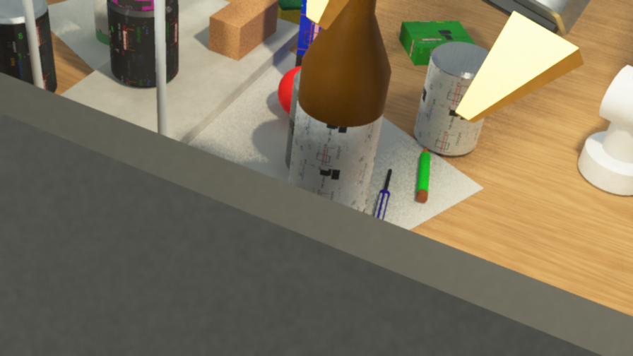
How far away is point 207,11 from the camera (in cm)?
106.0

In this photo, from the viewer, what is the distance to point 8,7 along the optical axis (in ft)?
2.715

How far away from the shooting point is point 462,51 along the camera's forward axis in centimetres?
85.8

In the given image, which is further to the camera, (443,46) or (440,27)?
(440,27)

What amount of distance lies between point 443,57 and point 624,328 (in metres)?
0.638

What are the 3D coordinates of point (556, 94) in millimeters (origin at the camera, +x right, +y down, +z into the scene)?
(312, -109, 1024)

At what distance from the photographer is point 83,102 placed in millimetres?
870

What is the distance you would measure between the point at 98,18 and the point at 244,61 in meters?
0.190

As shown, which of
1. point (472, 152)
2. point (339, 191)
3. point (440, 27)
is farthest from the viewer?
point (440, 27)

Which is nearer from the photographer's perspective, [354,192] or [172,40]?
[354,192]

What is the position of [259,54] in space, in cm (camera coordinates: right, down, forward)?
(-7.1, -15.5, 98.9)

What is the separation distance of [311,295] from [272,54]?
2.494 feet

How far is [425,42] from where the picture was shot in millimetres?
1035

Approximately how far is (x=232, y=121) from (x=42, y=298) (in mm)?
575

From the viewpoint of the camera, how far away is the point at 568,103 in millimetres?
1010

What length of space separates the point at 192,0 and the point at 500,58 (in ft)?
2.744

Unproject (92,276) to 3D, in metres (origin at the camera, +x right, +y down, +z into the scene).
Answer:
(-0.088, 0.039, 0.310)

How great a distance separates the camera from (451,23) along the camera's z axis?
1.085m

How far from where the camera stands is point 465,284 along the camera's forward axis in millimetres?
237

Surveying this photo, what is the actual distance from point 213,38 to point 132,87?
0.420 ft

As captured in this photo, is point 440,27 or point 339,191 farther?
point 440,27

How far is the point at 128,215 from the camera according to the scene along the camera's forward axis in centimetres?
27.9

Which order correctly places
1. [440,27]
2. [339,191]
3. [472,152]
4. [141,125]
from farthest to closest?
[440,27] → [472,152] → [141,125] → [339,191]
